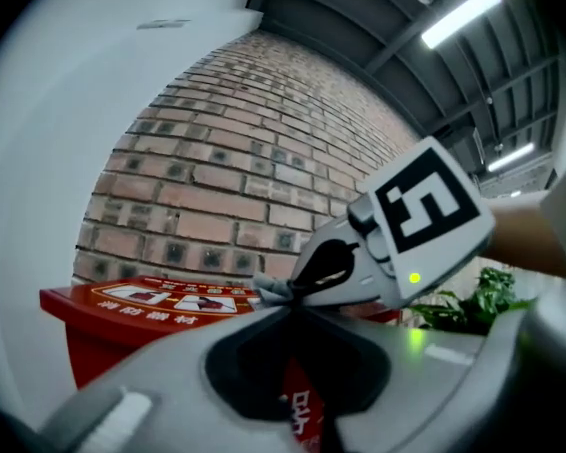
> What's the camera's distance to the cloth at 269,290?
The camera is 16.3 centimetres from the cloth at 269,290.
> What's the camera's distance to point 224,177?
The camera is 33.0 centimetres from point 224,177.
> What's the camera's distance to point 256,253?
The camera is 31.4 centimetres from point 256,253.
